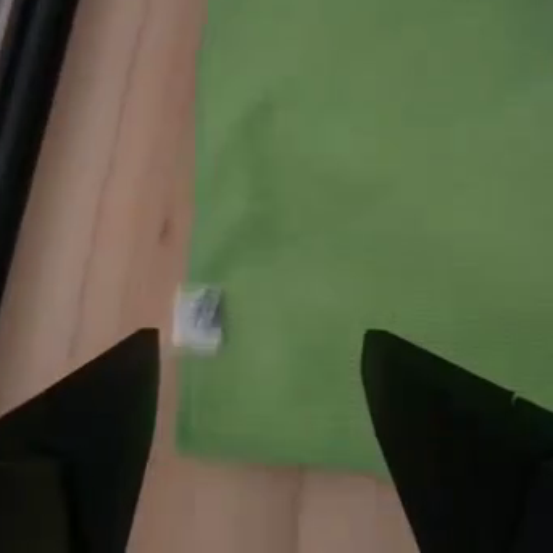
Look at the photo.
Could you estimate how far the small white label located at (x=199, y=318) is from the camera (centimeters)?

It's roughly 19.0 centimeters from the lens.

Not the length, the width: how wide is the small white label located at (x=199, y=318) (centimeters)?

The small white label located at (x=199, y=318): about 1.7 centimeters.

